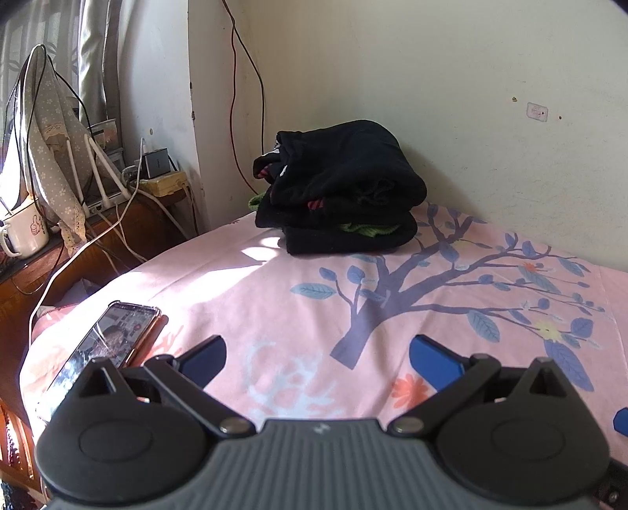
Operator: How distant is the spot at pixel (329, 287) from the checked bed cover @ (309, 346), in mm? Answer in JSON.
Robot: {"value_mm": null}
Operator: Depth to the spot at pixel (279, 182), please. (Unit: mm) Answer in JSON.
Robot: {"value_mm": 387}
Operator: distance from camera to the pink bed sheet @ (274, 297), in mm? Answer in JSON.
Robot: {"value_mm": 286}
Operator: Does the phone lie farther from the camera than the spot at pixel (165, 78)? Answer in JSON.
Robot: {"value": false}
